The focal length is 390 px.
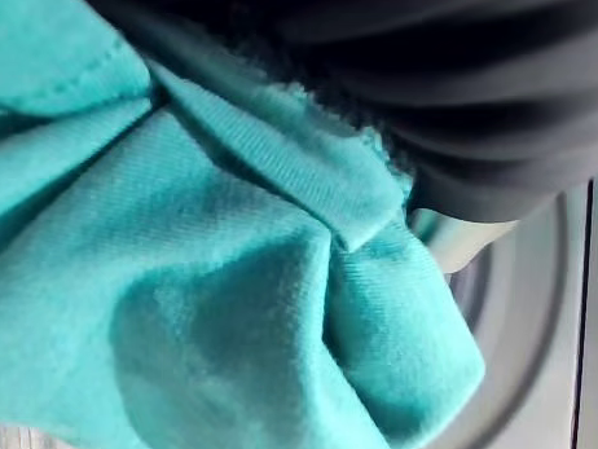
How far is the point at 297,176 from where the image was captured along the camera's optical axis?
0.204 ft

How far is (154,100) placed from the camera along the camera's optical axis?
6.0 cm

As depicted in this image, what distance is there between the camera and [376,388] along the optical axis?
8.0 cm

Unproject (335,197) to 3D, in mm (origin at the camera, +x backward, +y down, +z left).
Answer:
(-63, -4, -6)

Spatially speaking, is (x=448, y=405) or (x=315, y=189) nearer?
(x=315, y=189)

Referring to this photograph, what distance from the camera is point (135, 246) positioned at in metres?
0.058

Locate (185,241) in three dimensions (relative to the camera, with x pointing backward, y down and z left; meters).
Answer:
(-0.060, 0.003, 0.018)

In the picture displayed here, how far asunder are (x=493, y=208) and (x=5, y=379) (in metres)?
0.090

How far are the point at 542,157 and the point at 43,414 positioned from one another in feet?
0.305

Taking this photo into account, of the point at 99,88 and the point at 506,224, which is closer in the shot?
the point at 99,88

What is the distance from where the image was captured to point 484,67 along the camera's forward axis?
0.167 feet

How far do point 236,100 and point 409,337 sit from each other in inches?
2.08

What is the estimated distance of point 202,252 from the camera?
61mm

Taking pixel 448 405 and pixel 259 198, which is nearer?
pixel 259 198

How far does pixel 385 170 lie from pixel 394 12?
0.025 meters

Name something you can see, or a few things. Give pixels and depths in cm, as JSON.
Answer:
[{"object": "matching cover", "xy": [462, 44], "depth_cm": 5.0}]

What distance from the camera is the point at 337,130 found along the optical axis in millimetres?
63

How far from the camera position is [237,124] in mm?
60
